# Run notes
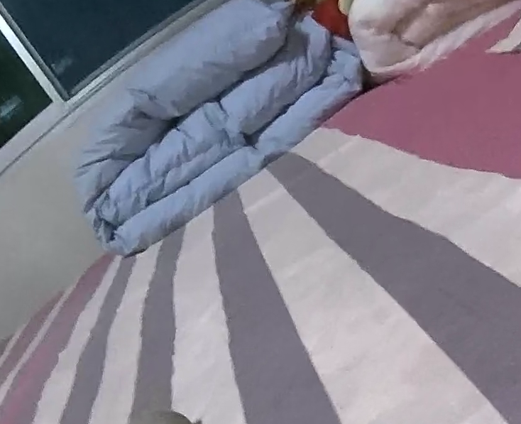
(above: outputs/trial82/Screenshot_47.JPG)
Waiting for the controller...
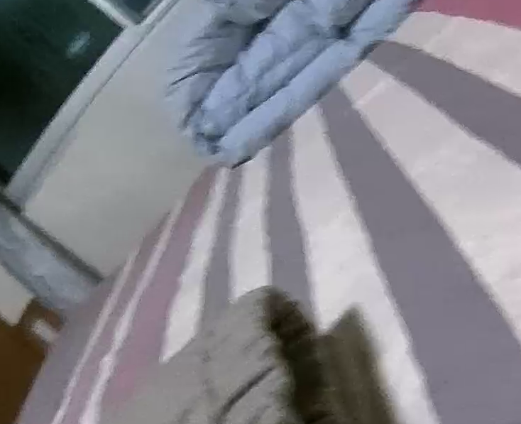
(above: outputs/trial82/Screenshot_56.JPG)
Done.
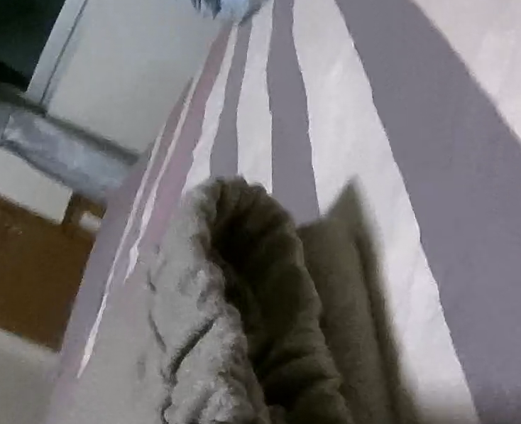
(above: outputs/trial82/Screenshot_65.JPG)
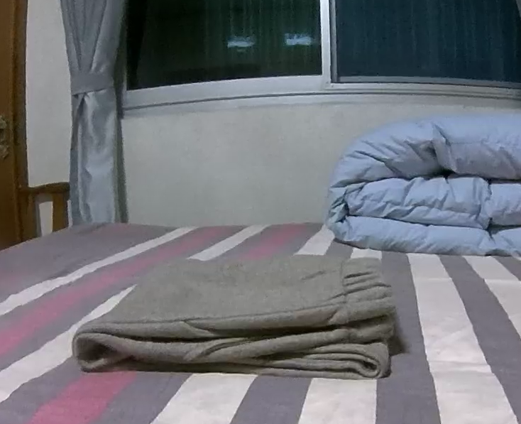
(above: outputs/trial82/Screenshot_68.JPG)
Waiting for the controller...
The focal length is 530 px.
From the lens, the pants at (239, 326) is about 0.45 m away.
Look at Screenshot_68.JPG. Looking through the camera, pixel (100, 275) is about 0.89 m away.
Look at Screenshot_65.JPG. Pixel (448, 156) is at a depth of 0.19 m.
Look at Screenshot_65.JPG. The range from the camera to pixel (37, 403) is 2.38 m.
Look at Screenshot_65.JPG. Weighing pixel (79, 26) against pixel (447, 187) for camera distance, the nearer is pixel (447, 187).
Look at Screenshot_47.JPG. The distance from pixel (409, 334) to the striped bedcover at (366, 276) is 0.08 m.
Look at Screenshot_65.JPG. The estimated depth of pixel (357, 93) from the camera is 0.30 m.
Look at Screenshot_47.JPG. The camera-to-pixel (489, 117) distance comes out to 0.45 m.
